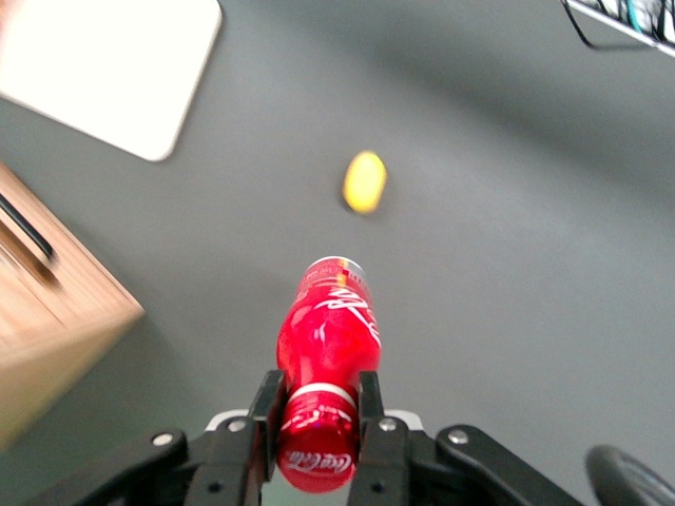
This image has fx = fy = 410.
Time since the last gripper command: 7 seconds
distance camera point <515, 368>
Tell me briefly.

Along the camera's viewing axis, point <515, 368> is 64.2 centimeters out.

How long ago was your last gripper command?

7 seconds ago

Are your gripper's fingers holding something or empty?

They are holding something between them.

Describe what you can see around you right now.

A red Coca-Cola container is between my black gripper fingers, above a plain grey surface. A small yellow oval object lies just beyond it. There is a white flat item with rounded corners at the upper left, a light wooden unit with a black handle at the left, and part of a wire rack or basket at the upper right.

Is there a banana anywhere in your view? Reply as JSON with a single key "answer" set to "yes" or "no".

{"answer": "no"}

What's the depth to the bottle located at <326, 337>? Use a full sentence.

The picture puts the bottle located at <326, 337> at a depth of 16.1 centimeters.

